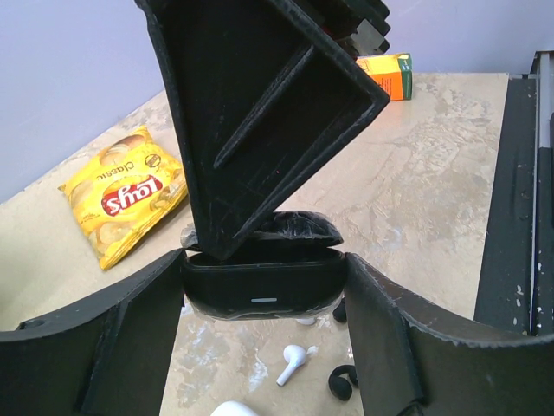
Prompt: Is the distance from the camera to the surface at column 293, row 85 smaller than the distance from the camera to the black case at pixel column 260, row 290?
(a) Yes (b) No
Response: a

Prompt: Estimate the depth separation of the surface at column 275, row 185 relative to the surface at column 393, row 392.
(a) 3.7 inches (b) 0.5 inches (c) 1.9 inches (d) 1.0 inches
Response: d

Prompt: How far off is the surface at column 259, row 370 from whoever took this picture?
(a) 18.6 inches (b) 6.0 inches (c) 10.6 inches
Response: c

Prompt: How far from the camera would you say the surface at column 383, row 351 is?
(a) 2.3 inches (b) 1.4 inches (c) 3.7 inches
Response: c

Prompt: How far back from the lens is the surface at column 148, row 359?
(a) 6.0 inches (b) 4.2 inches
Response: b

